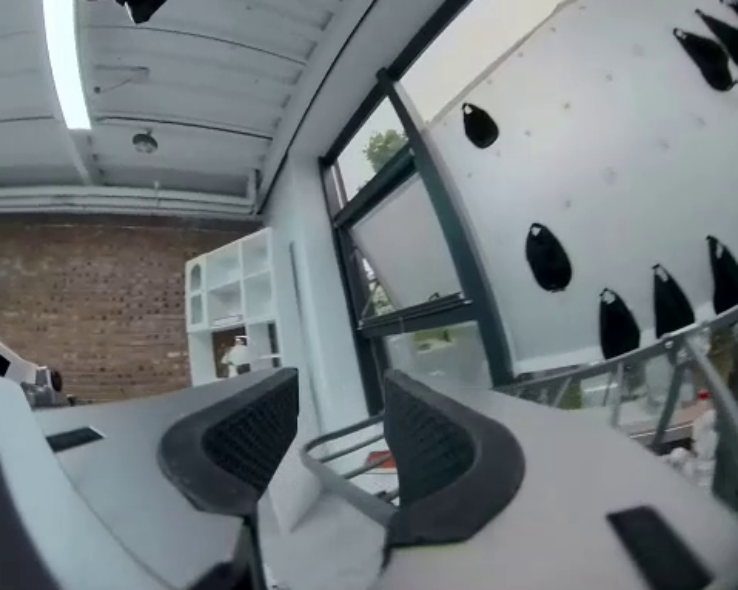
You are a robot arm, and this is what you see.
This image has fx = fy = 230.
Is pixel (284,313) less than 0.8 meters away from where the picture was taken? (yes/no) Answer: no
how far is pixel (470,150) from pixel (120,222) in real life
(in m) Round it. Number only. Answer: 3.1
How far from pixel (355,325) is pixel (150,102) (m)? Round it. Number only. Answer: 2.3
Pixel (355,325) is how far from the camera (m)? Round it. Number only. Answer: 1.6
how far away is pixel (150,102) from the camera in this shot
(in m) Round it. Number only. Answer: 0.9
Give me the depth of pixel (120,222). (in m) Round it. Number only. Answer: 1.5
